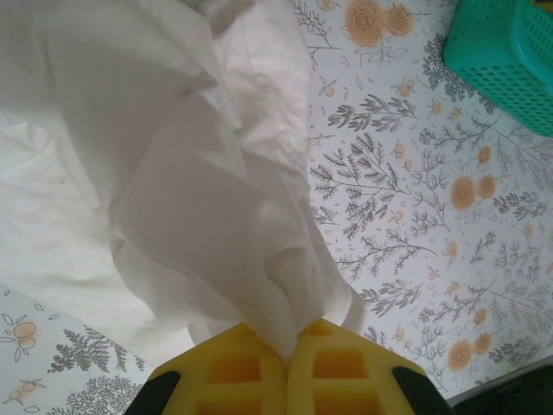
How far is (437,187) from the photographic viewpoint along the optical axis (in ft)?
1.225

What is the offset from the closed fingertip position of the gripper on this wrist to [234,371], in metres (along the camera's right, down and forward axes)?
(-0.011, 0.001, -0.021)

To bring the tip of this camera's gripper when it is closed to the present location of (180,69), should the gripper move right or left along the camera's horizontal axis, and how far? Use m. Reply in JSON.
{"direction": "left", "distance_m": 0.061}

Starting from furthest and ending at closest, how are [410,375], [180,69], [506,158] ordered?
1. [506,158]
2. [180,69]
3. [410,375]

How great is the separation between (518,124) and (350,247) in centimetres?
27.9

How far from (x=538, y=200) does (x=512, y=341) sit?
19.5 centimetres

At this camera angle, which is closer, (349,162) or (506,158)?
(349,162)

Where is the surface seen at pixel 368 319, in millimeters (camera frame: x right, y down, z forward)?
(94, 117, 353)

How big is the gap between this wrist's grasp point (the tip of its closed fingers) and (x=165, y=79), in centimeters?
16.6

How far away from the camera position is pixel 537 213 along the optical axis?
0.446 meters

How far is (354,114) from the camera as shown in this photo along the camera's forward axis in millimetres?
324

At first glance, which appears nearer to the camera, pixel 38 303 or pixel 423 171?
pixel 38 303

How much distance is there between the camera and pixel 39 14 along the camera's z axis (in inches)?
7.74

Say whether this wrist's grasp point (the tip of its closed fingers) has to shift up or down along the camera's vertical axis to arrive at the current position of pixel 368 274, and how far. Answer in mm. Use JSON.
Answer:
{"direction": "down", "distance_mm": 35}

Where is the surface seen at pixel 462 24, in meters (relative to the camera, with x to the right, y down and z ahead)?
(0.181, -0.182, 0.330)

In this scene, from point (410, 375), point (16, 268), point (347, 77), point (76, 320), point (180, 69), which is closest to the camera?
point (410, 375)

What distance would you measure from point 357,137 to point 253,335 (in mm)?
281

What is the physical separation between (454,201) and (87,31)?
1.248 feet

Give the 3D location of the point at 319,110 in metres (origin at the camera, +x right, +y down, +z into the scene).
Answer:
(0.037, -0.090, 0.309)

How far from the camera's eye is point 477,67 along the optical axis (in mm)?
320

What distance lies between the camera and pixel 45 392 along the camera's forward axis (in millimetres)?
247

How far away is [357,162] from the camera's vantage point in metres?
0.330

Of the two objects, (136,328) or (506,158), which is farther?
(506,158)

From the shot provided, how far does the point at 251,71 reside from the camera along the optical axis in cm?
24.3

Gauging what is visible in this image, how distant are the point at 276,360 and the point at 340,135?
0.278 metres

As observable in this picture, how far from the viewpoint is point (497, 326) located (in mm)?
437

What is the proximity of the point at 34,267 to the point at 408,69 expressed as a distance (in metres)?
0.370
